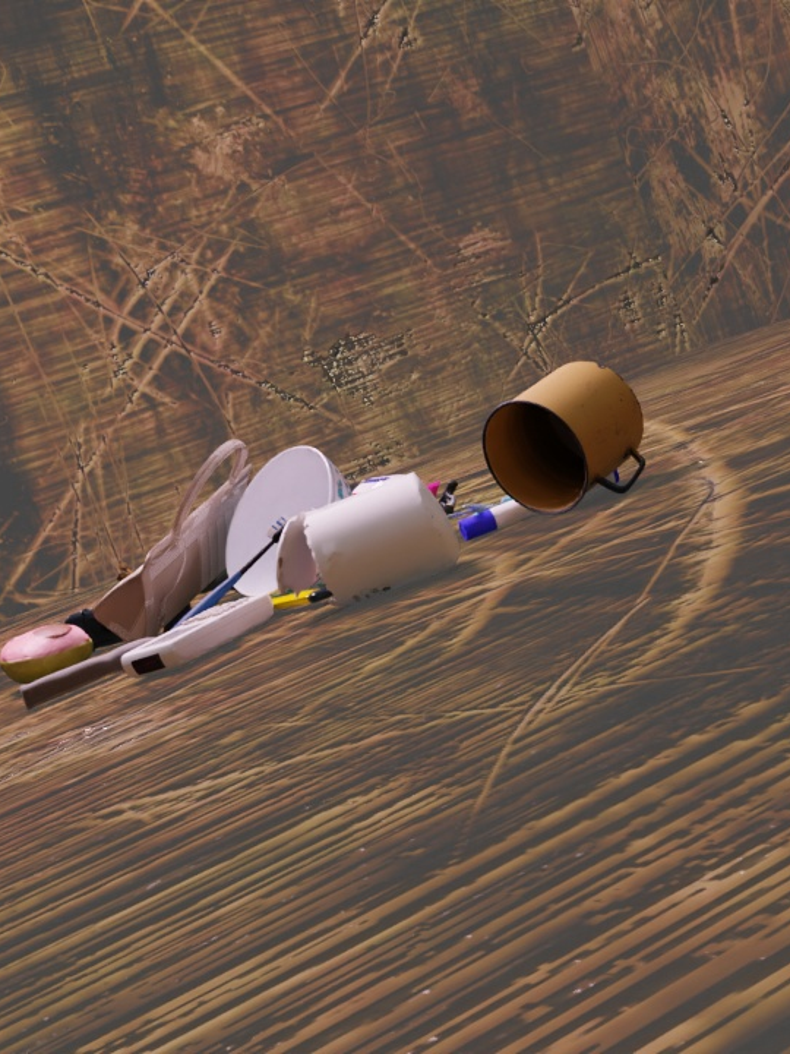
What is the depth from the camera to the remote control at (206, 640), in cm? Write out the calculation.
Edges: (125, 670), (271, 597)
Physical size parallel to the image plane ~ 13.0 cm
Size in the image = sqrt((271 - 125)**2 + (670 - 597)**2) = 163 px
Focal length ~ 1340 px
Depth = focal length * physical size / size in the image = 1340 * 13.0 / 163 = 106.9 cm
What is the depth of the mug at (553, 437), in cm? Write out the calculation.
Edges: (482, 436), (642, 436)
Physical size parallel to the image plane ~ 13.1 cm
Size in the image = 642 - 482 = 160 px
Depth = focal length * physical size / size in the image = 1340 * 13.1 / 160 = 109.7 cm
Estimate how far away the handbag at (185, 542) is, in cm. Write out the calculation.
Edges: (246, 446), (103, 625)
Physical size parallel to the image plane ~ 21.2 cm
Size in the image = sqrt((246 - 103)**2 + (625 - 446)**2) = 229 px
Depth = focal length * physical size / size in the image = 1340 * 21.2 / 229 = 124.1 cm
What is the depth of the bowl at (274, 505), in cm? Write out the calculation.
Edges: (333, 462), (236, 589)
Physical size parallel to the image plane ~ 14.4 cm
Size in the image = sqrt((333 - 236)**2 + (589 - 462)**2) = 160 px
Depth = focal length * physical size / size in the image = 1340 * 14.4 / 160 = 120.6 cm
